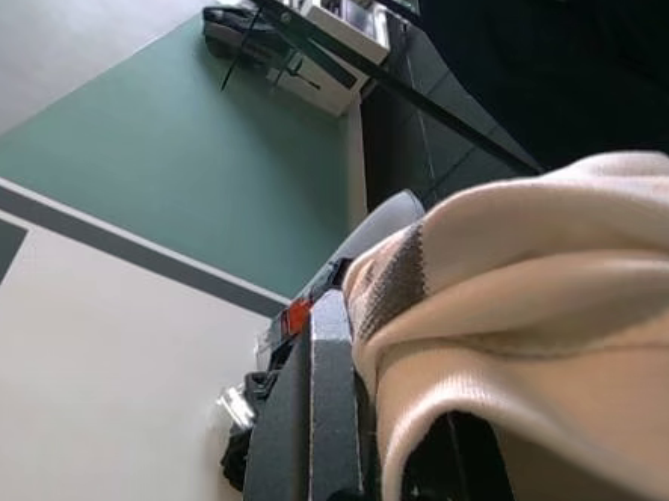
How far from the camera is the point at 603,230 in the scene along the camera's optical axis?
68 millimetres

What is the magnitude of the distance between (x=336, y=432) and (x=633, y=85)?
592 mm

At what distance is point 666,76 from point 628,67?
3.9 cm

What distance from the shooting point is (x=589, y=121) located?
56.7cm

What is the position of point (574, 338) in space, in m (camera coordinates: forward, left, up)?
(0.069, -0.027, -0.010)

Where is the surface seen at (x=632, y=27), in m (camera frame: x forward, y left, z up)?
(0.556, -0.273, 0.205)

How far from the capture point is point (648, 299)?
6.5cm

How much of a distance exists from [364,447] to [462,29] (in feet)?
1.709

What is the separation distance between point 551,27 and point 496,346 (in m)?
0.543

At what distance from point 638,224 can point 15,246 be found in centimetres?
136.3

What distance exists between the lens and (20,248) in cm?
124.4

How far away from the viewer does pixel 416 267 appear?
75 millimetres

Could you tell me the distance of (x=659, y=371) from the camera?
6.7cm

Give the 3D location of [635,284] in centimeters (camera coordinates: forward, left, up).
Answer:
(6.4, -3.1, -0.4)

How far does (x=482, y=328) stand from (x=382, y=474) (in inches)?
0.76

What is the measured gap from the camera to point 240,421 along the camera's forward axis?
118.7 centimetres

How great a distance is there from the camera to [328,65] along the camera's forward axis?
65.6 cm

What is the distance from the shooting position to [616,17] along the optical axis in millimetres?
553
